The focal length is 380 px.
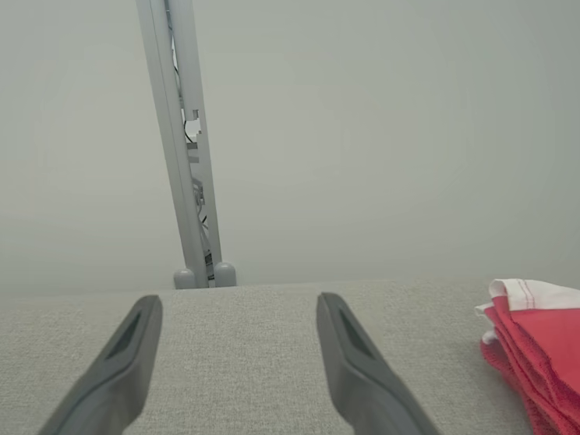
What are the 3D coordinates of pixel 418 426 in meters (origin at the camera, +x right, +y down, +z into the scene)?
(0.023, 0.036, 0.067)

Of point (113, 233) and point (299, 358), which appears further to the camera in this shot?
point (113, 233)

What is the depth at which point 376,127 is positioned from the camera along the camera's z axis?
63.0 centimetres

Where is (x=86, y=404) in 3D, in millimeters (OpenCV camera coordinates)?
(-36, 33, 61)

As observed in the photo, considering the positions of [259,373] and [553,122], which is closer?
[259,373]

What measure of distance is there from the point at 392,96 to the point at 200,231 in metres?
0.364

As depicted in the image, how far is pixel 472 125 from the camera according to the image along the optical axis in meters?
0.641

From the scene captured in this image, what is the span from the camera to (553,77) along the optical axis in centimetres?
62.6

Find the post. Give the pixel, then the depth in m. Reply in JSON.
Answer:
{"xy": [177, 133], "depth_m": 0.601}

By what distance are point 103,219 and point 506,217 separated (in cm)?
68.0

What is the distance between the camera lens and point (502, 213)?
2.296 ft

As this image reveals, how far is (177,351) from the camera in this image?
0.912ft

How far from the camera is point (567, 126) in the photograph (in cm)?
65.4

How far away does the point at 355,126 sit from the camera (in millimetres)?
625

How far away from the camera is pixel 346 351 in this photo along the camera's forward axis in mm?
83

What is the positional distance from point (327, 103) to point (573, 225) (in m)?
0.475

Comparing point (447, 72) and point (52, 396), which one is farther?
point (447, 72)

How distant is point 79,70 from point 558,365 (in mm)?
628
